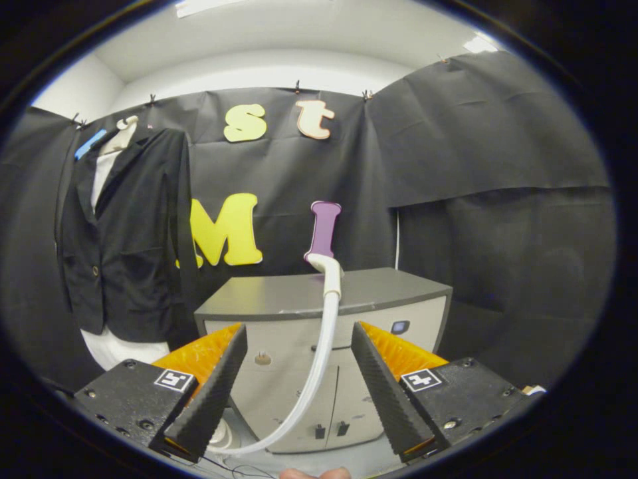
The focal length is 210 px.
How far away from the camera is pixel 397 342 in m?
0.110

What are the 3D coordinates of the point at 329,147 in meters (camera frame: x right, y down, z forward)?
(0.058, -0.491, 0.913)

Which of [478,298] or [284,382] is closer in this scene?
[284,382]

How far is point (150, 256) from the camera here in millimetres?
342

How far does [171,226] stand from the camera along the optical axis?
400mm

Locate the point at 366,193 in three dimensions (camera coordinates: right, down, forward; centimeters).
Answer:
(22.2, -24.0, 95.6)

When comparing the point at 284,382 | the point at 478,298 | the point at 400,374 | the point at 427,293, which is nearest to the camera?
the point at 400,374

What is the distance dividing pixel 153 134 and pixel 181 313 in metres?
0.542

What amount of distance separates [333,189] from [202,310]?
30.27 inches

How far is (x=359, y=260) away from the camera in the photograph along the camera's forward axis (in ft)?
3.214

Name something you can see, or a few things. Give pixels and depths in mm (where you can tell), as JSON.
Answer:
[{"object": "person", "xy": [296, 475]}, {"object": "black jacket", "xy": [127, 232], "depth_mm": 325}, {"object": "grey cabinet", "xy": [297, 296], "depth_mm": 445}]

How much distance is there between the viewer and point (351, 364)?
36.6 centimetres

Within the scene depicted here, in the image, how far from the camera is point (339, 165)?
92.2 centimetres

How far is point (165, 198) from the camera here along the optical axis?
0.385 meters

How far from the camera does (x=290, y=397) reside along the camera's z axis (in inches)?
13.44

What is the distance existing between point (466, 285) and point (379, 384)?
759 mm

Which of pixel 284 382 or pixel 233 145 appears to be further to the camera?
pixel 233 145

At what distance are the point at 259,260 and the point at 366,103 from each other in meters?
1.105
